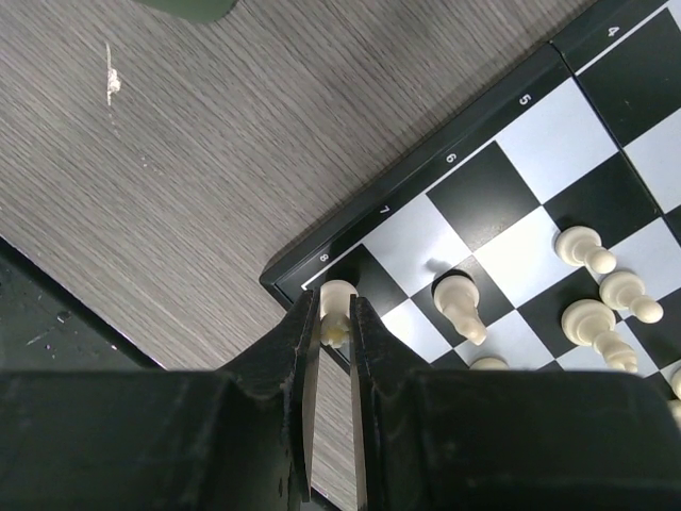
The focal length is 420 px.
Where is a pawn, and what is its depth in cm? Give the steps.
Pixel: (578, 244)
Opposite edges: (556, 239), (614, 257)
Size in pixels = sqrt((614 - 556)^2 + (257 - 239)^2) = 61 px
Real size ≈ 2.2 cm
Distance = focal length * real size / size in pixels = 420 * 2.2 / 61 = 15.1 cm
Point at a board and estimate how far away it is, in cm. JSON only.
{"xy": [568, 144], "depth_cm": 14.8}
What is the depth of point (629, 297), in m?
0.15
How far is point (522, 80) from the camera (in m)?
0.14
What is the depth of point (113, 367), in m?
0.22
